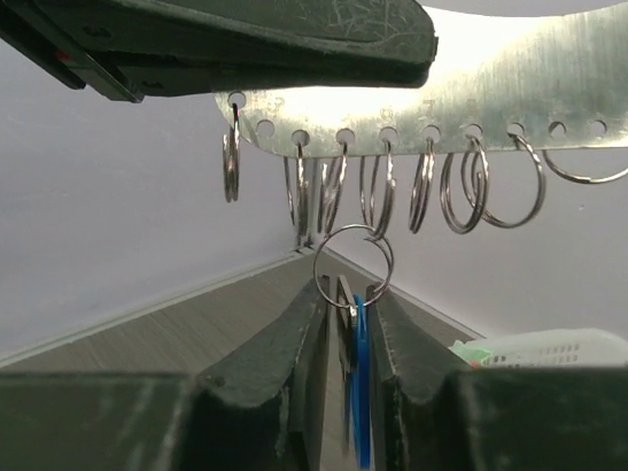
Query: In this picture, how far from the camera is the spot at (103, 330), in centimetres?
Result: 70 cm
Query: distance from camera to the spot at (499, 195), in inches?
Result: 27 in
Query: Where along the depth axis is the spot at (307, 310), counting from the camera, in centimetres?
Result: 12 cm
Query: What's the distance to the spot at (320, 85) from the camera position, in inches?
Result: 5 in
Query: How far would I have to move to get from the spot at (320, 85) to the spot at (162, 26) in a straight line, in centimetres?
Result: 4 cm
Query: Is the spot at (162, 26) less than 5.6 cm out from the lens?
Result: No
